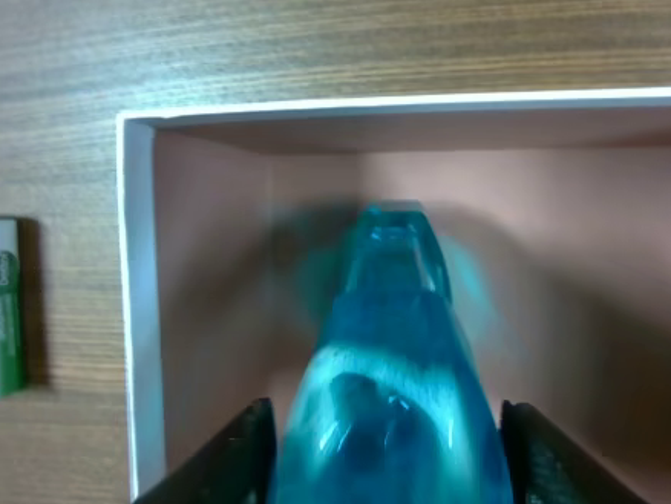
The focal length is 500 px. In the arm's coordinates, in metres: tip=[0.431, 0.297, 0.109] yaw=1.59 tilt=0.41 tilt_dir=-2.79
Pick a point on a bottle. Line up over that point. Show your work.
Bottle: pixel (391, 451)
Going straight down, the gripper lands at: (400, 422)
Offset right in the picture ~ 0.003 m
Offset up in the picture ~ 0.010 m (measured parallel to the ground, though from here the point appears below the landing spot)
Picture right, in the arm's axes = (cos(yaw), sin(yaw)) = (cos(1.59), sin(1.59)) = (-0.019, 1.000)
Picture up, in the arm's axes = (-sin(yaw), cos(yaw)) = (-1.000, -0.019)
Move = offset right * picture right + offset up * picture up = 0.003 * (-0.019, 1.000) + 0.010 * (-1.000, -0.019) = (-0.010, 0.003) m
New position = tip + move = (0.431, 0.297) + (-0.010, 0.003) = (0.421, 0.300) m
Distance to move = sqrt((-0.010)**2 + 0.003**2) = 0.010 m
Lined up before moving (within 0.02 m)? 0.010 < 0.02, so yes
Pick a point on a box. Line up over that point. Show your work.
Box: pixel (662, 218)
Going straight down, the gripper lands at: (400, 422)
Offset right in the picture ~ 0.087 m
Offset up in the picture ~ 0.040 m
Picture right, in the arm's axes = (cos(yaw), sin(yaw)) = (cos(1.59), sin(1.59)) = (-0.019, 1.000)
Picture up, in the arm's axes = (-sin(yaw), cos(yaw)) = (-1.000, -0.019)
Move = offset right * picture right + offset up * picture up = 0.087 * (-0.019, 1.000) + 0.040 * (-1.000, -0.019) = (-0.042, 0.086) m
New position = tip + move = (0.431, 0.297) + (-0.042, 0.086) = (0.389, 0.383) m
Distance to move = sqrt((-0.042)**2 + 0.086**2) = 0.096 m
Lined up before moving (within 0.02 m)? 0.096 >= 0.02, so no
